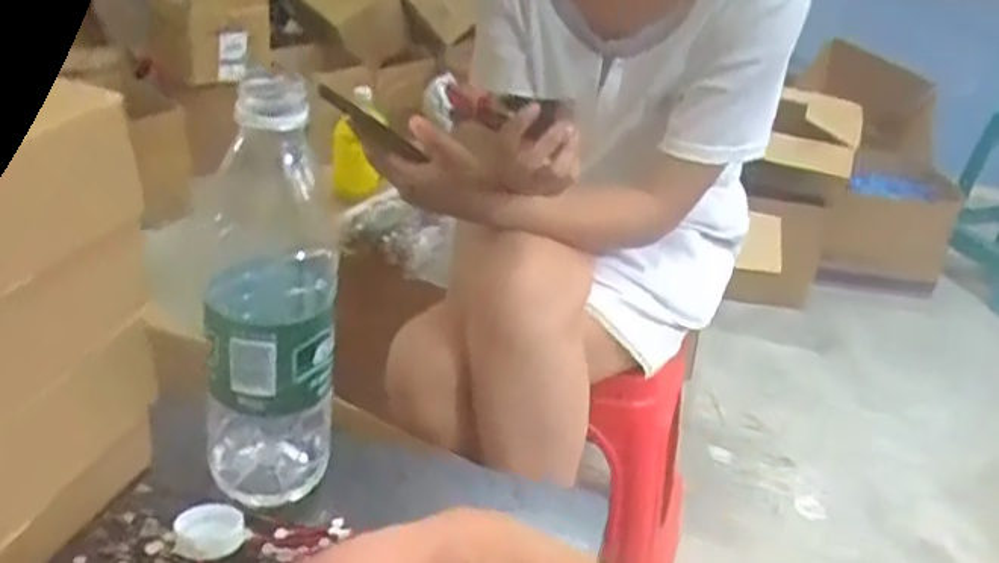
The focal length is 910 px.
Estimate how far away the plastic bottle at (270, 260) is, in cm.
45.2
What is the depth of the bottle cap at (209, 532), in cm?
45.5
